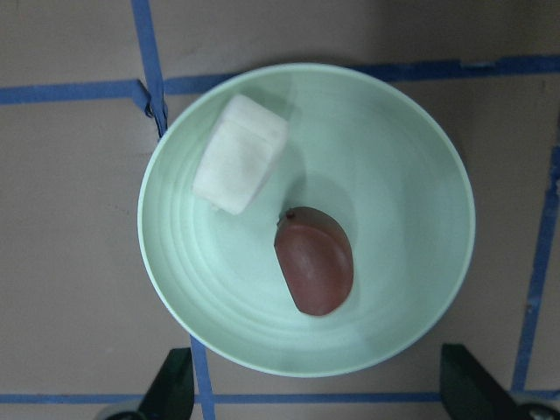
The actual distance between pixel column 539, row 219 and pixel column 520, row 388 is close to 13.9 cm.
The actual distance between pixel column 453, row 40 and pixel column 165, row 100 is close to 16.8 cm.
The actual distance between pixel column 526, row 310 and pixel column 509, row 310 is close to 1.1 cm.
